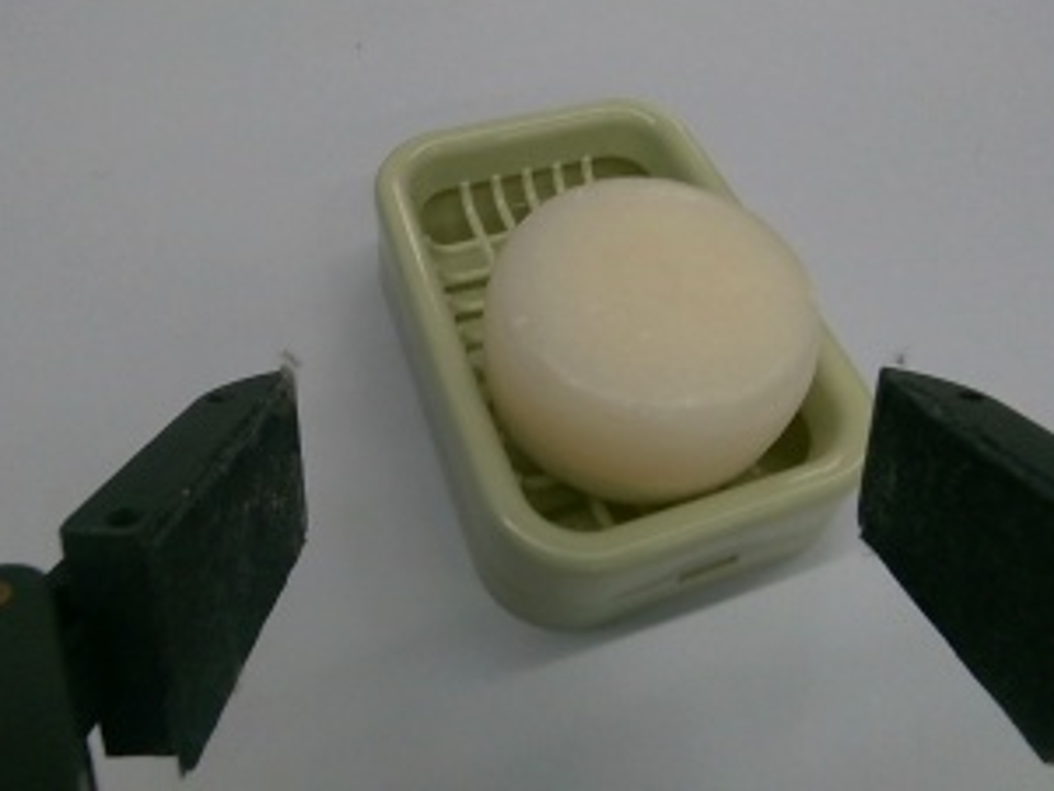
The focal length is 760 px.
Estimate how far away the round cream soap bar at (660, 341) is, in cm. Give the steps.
Real size ~ 6.9 cm
Endpoints: (484, 341), (817, 341)
Size in the image = 817 - 484 = 333 px
Depth = focal length * real size / size in the image = 760 * 6.9 / 333 = 15.7 cm
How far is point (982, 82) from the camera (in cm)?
26.9
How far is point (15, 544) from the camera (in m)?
0.165
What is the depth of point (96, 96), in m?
0.249
